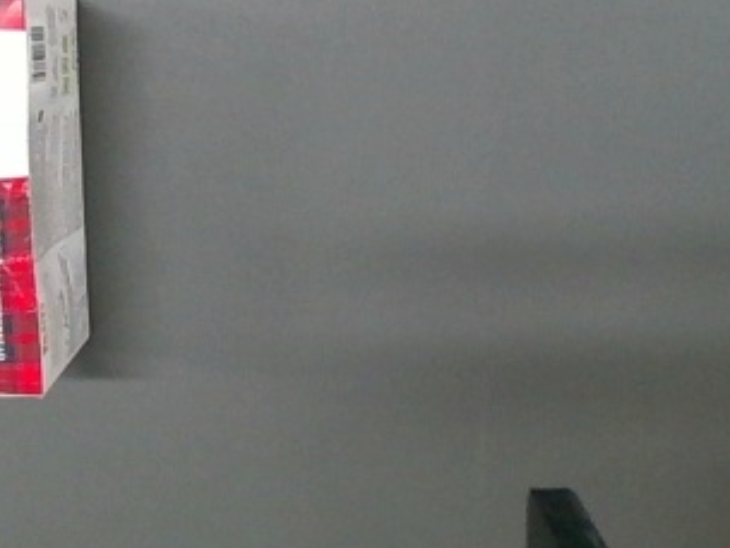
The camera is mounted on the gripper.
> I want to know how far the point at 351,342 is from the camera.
around 57.3 centimeters
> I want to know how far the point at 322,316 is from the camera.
around 56.7 centimeters
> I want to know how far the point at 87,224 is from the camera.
around 54.4 centimeters
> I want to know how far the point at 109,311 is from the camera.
around 56.1 centimeters
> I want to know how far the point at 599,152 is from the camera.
around 54.9 centimeters
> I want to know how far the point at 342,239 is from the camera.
around 55.6 centimeters
